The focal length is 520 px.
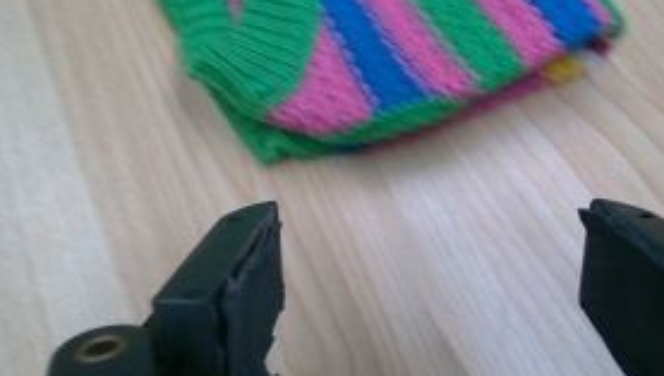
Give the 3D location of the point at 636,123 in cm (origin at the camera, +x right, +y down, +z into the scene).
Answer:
(10.6, -2.3, 17.0)

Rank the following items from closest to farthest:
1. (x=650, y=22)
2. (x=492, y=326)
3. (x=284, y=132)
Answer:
1. (x=492, y=326)
2. (x=284, y=132)
3. (x=650, y=22)

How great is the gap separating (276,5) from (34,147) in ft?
0.280

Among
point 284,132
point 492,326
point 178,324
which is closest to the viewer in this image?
point 178,324

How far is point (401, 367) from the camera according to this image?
136 mm

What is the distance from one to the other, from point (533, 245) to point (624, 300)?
0.072 m

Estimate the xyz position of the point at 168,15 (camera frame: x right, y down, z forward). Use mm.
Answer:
(-54, -58, 184)

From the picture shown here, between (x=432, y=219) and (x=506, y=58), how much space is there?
0.056m

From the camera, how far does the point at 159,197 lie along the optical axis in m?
0.157

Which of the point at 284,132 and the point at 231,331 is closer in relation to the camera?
the point at 231,331

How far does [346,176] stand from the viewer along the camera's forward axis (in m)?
0.160

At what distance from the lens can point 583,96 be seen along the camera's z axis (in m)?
0.175

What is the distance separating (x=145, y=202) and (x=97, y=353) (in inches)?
3.69

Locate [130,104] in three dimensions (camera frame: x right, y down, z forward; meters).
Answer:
(-0.062, -0.026, 0.170)

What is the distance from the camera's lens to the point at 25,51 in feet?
0.587

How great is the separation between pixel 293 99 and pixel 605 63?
11.5cm

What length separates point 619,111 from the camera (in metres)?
0.172

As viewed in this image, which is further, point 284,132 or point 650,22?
point 650,22

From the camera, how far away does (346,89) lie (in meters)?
0.162

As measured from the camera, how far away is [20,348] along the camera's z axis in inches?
5.55

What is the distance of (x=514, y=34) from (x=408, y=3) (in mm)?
36

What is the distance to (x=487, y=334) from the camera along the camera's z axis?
14.0 centimetres
